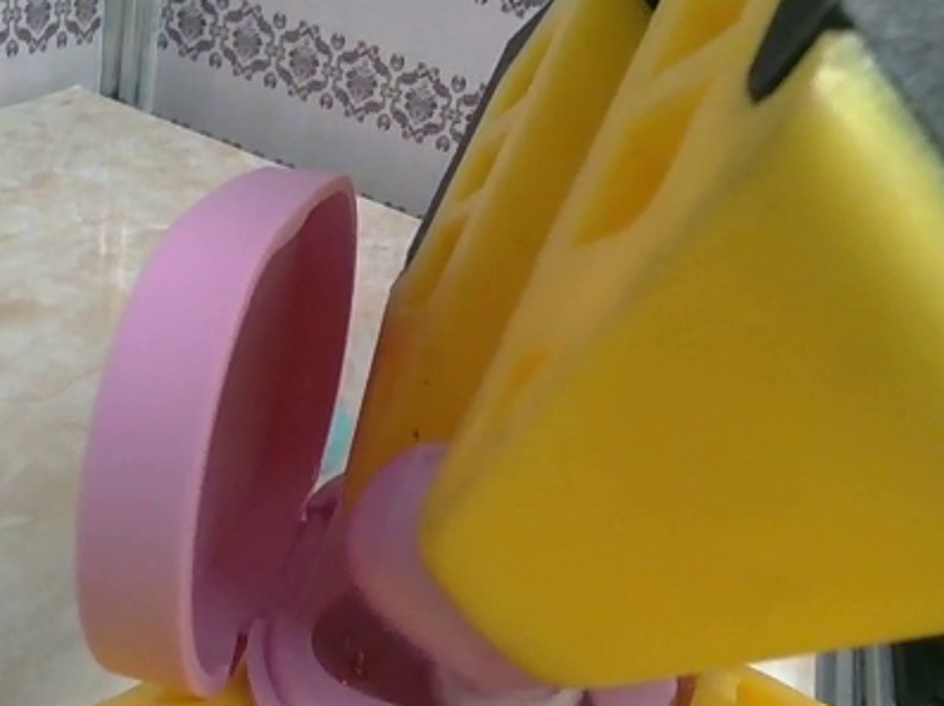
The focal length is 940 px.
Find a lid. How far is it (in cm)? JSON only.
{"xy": [241, 295], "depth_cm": 6.4}
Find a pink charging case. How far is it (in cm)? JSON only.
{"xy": [215, 557], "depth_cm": 8.6}
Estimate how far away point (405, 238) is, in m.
0.76
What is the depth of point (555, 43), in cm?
9.2
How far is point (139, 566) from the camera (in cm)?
6.3
